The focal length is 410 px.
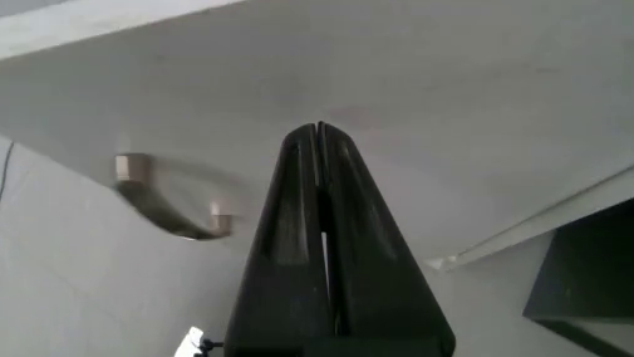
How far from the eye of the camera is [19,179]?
1.078m

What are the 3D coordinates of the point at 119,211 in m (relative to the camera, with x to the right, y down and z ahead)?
(-0.497, 0.084, 1.007)

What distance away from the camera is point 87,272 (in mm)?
986

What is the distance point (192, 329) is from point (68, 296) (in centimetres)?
33.8

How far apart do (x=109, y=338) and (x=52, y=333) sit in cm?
15.5

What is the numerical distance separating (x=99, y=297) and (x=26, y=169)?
17.08 inches

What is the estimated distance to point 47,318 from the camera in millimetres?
971

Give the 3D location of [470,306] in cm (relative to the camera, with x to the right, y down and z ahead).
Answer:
(29.6, 24.8, 83.9)

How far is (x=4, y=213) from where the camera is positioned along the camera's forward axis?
41.69 inches

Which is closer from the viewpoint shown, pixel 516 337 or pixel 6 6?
pixel 516 337

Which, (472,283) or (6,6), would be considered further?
(6,6)

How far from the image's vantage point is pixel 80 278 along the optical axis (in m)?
0.983

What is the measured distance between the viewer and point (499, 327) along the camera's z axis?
2.709 ft

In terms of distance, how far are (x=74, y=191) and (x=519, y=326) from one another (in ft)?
3.510

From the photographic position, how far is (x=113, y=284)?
3.179ft

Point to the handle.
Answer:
[167, 210]

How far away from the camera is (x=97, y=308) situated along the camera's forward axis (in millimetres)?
961
